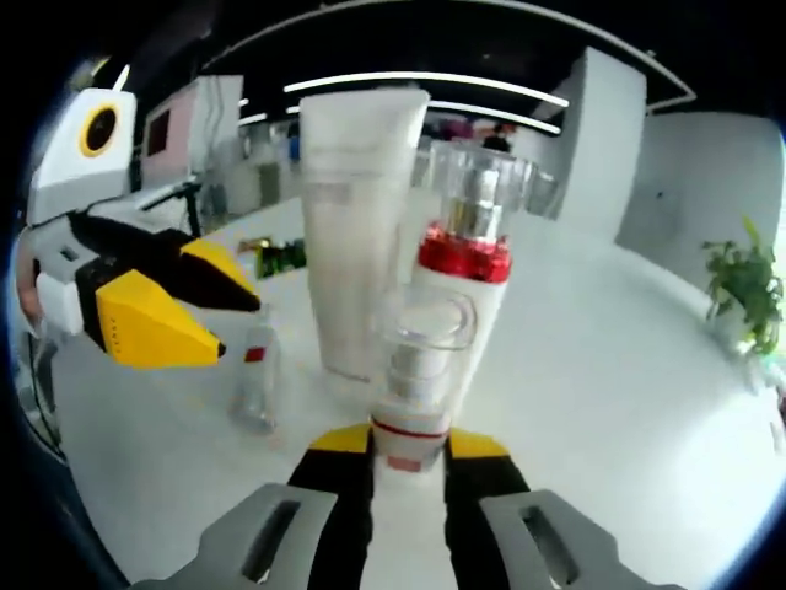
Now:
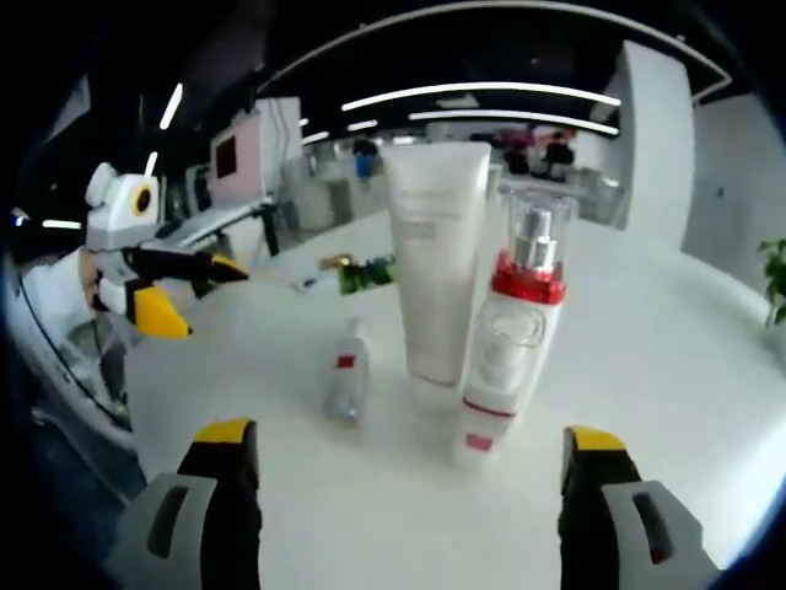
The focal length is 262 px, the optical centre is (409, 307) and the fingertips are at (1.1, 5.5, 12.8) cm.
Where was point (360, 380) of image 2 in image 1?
[270, 375]
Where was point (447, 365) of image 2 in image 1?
[363, 356]
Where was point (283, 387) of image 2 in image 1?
[191, 385]
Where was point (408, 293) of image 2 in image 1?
[317, 269]
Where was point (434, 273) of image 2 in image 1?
[347, 245]
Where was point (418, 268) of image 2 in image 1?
[329, 239]
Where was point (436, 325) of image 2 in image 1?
[350, 308]
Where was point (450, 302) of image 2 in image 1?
[366, 281]
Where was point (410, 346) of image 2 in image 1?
[322, 334]
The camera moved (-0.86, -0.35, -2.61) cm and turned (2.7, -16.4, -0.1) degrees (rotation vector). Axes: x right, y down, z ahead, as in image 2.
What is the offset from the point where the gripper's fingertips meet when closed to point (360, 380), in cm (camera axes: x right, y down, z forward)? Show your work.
In image 1: (270, 375)
Lens distortion: too large to triangulate
Estimated depth ≈ 20.1 cm
Right of the camera ≈ -3.9 cm
Down from the camera ≈ 5.8 cm
Offset = (right, down, depth) - fingertips = (-3.9, 5.8, 20.1) - (1.1, 5.5, 12.8) = (-5.0, 0.3, 7.3) cm
Between the fingers? no
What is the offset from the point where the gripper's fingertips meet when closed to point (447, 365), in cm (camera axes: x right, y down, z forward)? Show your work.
In image 1: (363, 356)
Lens distortion: small
With the camera's turn undone = (363, 356) rotated by (-2.7, 16.4, 0.1) degrees = (438, 368)
Disparity in x = 438 - 447 = -9 px, too small to triangulate
Estimated depth ≈ 17.2 cm
Right of the camera = (x - centre x) × depth / focal length = (447 - 409) × 17.2 / 262 = 2.5 cm
Down from the camera = (y - centre y) × depth / focal length = (365 - 307) × 17.2 / 262 = 3.8 cm
Offset = (right, down, depth) - fingertips = (2.5, 3.8, 17.2) - (1.1, 5.5, 12.8) = (1.4, -1.7, 4.4) cm
Between the fingers? no
